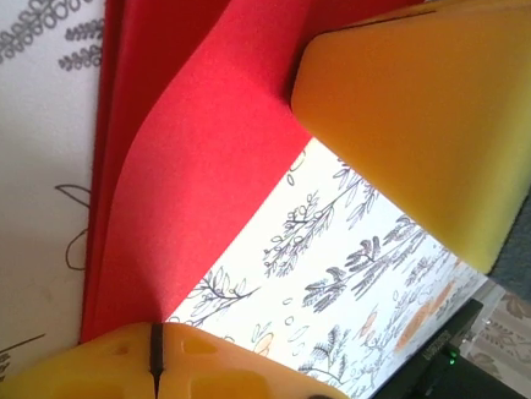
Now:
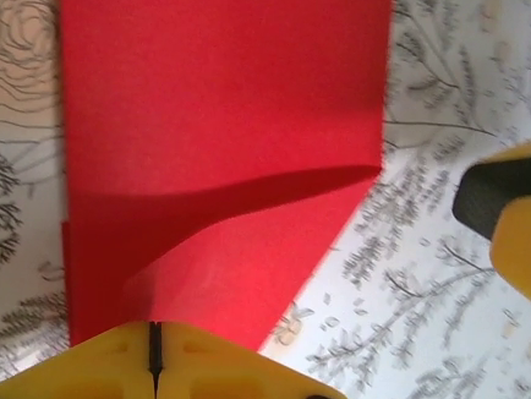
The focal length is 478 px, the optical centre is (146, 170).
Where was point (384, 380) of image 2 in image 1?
[379, 210]
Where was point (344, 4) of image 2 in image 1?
out of view
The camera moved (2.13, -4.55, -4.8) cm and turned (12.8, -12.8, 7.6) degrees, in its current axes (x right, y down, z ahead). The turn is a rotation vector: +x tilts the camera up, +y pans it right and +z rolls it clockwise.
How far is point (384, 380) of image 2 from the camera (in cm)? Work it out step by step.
Match in image 1: (379, 210)
Lens distortion: small
Without the rotation = (379, 210) rotated by (-12.8, 12.8, -7.6) degrees = (556, 291)
Disparity in x = 556 − 384 = 172 px
Pixels from centre = 556 − 146 = 410 px
Depth = (focal length × move right − pixels from centre × move ahead) ÷ disparity = (478 × 2.13 − 410 × (-4.8)) ÷ 172 = (1018.14 − (-1968)) ÷ 172 = 2986.14 ÷ 172 = 17.4 cm
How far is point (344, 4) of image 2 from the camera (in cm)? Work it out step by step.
Match in image 1: out of view, so can't triangulate
Depth ≈ 12.6 cm
